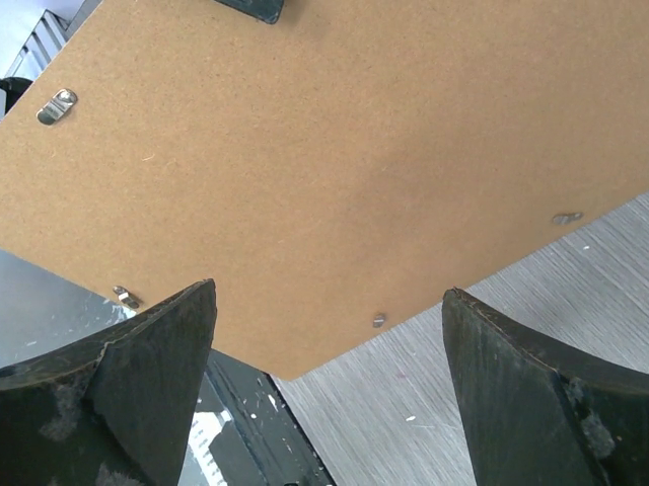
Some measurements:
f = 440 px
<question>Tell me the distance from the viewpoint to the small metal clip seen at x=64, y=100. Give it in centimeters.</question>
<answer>20.2</answer>
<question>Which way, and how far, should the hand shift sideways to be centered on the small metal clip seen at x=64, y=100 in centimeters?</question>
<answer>12.3 left</answer>
